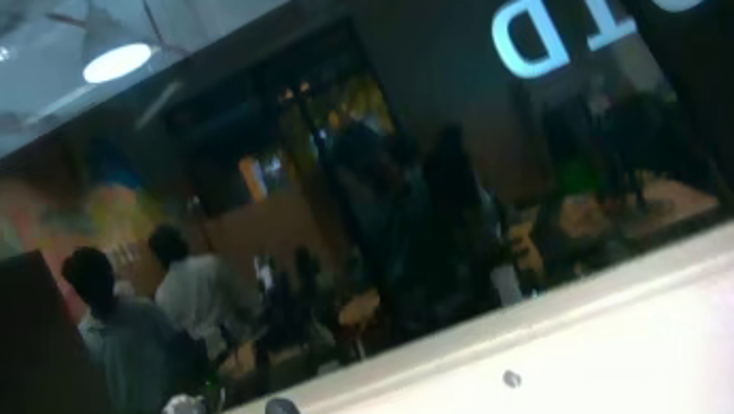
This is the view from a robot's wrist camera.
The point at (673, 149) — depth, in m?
around 0.785 m

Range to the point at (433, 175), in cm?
around 83.5 cm

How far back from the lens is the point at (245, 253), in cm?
around 89.6 cm

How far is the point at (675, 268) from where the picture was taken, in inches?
around 30.1 in

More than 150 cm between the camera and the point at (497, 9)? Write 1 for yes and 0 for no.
0

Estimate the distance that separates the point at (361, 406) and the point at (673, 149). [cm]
around 43.3 cm

